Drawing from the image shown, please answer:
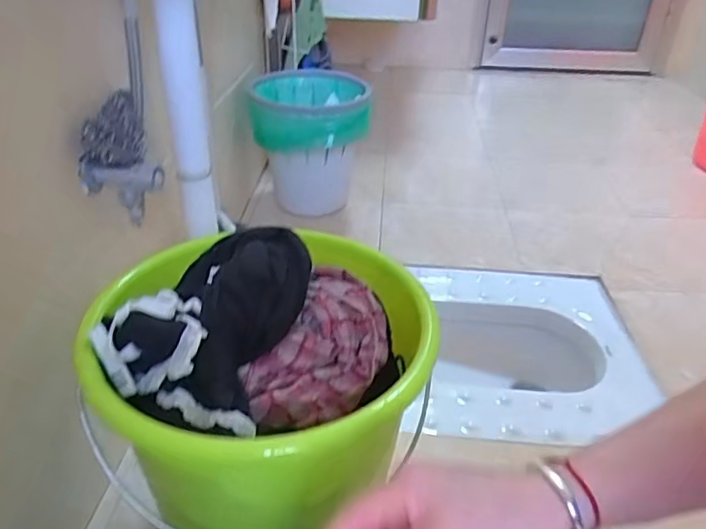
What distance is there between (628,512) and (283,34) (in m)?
1.258

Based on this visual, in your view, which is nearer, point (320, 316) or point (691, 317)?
point (320, 316)

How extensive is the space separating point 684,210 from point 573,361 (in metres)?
0.583

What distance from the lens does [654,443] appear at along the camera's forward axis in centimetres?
29.8

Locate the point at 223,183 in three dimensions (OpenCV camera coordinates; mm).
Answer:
(-264, -164, 1103)

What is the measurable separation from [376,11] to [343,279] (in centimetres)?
216.4

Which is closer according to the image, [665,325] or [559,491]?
[559,491]

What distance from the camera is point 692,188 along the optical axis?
1.392 m

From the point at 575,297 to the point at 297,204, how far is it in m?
0.658

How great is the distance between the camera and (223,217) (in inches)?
39.47

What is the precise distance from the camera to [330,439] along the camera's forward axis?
392 millimetres

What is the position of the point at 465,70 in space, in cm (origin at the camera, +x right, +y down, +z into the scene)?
(45.0, -77.5, 216.3)

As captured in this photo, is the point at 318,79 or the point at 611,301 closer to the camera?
the point at 611,301

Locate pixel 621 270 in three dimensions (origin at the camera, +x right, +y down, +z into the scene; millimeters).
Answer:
(542, 12, 1096)

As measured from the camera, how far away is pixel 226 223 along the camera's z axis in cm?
101.6

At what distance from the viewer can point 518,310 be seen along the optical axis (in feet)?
3.330

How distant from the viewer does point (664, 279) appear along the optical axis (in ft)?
3.560

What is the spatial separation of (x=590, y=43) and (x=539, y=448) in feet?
7.574

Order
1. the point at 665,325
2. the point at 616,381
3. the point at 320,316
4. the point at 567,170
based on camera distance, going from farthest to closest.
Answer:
the point at 567,170 → the point at 665,325 → the point at 616,381 → the point at 320,316

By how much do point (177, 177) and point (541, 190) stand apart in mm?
1248

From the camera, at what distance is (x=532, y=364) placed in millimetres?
1021

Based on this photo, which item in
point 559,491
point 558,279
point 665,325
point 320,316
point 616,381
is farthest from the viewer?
point 558,279

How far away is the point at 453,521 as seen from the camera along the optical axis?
0.913ft
